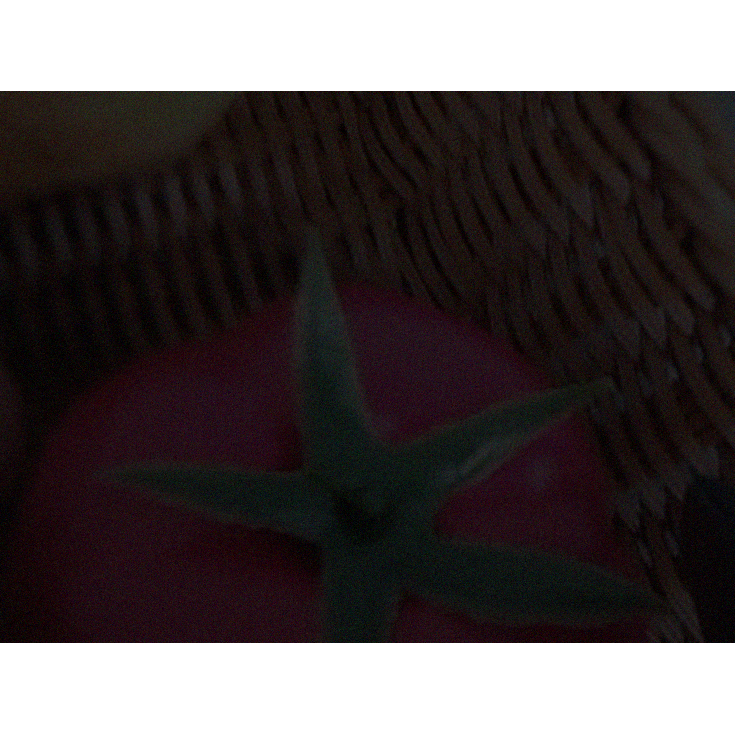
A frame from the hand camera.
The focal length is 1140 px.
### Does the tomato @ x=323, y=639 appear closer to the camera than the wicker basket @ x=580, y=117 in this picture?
Yep

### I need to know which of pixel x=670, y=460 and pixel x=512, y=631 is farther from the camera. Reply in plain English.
Farther: pixel x=670, y=460

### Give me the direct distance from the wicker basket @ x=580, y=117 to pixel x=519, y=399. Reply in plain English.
Somewhere around 5.8 cm.

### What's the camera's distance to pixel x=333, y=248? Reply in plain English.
The camera is 20.4 cm from pixel x=333, y=248.

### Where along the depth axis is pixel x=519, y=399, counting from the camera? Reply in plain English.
13.1 cm from the camera.

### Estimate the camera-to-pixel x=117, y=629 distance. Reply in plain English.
About 12.2 cm.

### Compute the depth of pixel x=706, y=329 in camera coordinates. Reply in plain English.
Approximately 16.1 cm.

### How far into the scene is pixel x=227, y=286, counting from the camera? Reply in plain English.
20.0 cm from the camera.

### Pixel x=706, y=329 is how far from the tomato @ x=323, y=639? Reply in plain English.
I get 7.5 cm.

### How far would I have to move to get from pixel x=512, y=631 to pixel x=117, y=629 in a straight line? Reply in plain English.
That's roughly 4.1 cm.

